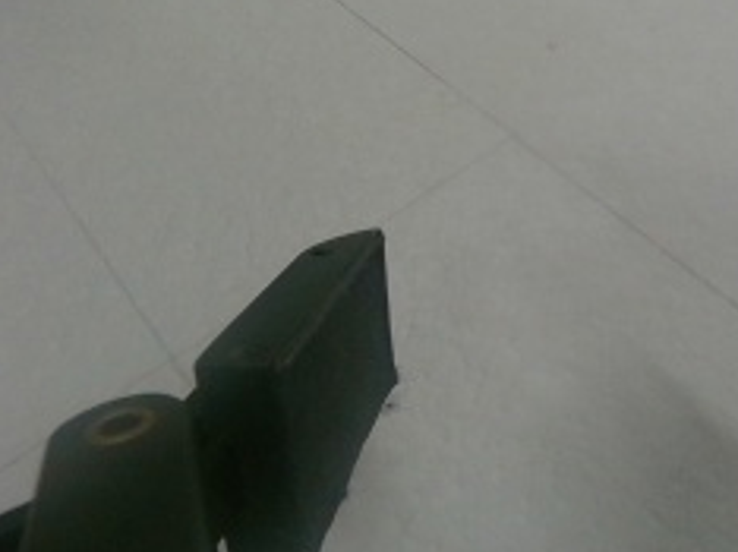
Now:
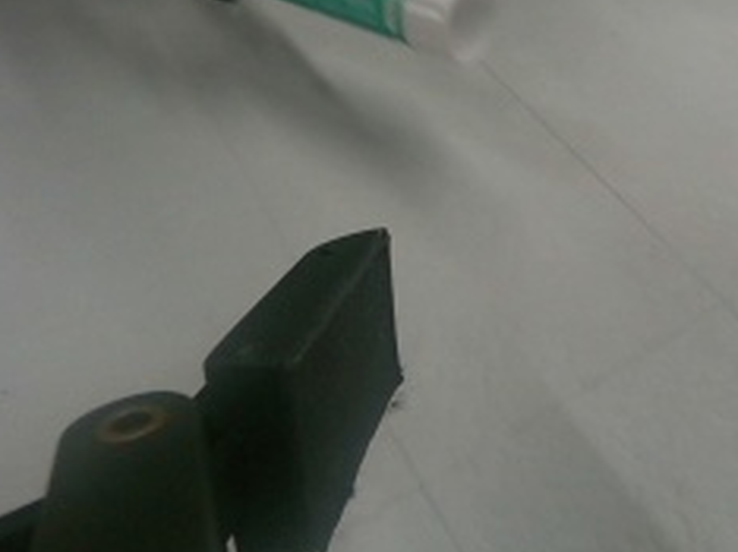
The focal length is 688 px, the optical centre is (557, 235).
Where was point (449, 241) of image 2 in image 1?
[217, 122]
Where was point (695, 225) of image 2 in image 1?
[488, 71]
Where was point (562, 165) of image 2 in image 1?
[346, 33]
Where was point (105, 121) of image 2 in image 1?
out of view
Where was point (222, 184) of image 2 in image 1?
out of view
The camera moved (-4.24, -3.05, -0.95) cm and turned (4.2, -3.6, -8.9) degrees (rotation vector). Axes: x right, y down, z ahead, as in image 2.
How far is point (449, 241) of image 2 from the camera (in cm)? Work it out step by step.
Match in image 1: (217, 122)
Lens distortion: small
With the camera's turn undone = (217, 122) rotated by (-4.2, 3.6, 8.9) degrees = (289, 130)
Shift in x = 289 - 449 = -160 px
Pixels from centre = 289 - 557 = -268 px
Depth = (focal length × move right - pixels from centre × move ahead) / shift = (688 × (-4.24) - (-268) × (-0.95)) / (-160) = (-2917.12 - 254.6) / (-160) = -3171.72 / (-160) = 19.8 cm
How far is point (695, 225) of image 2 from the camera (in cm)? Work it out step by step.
Match in image 1: (488, 71)
Lens distortion: small
With the camera's turn undone = (488, 71) rotated by (-4.2, 3.6, 8.9) degrees = (554, 119)
Shift in x = 554 - 695 = -141 px
Pixels from centre = 554 - 557 = -3 px
Depth = (focal length × move right - pixels from centre × move ahead) / shift = (688 × (-4.24) - (-3) × (-0.95)) / (-141) = (-2917.12 - 2.85) / (-141) = -2919.97 / (-141) = 20.7 cm
